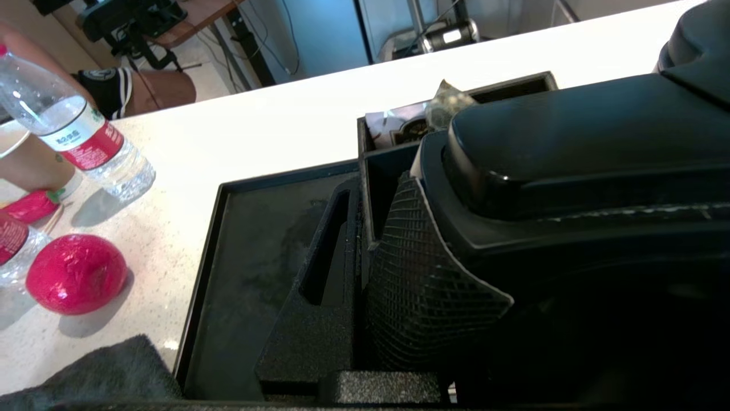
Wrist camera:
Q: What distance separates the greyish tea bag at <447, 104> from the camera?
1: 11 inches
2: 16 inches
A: 1
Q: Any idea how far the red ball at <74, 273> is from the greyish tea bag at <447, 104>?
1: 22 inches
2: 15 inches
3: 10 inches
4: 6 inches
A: 2
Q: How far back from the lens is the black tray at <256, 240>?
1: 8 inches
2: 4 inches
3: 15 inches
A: 3
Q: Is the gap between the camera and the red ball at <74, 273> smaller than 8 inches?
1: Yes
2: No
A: 2
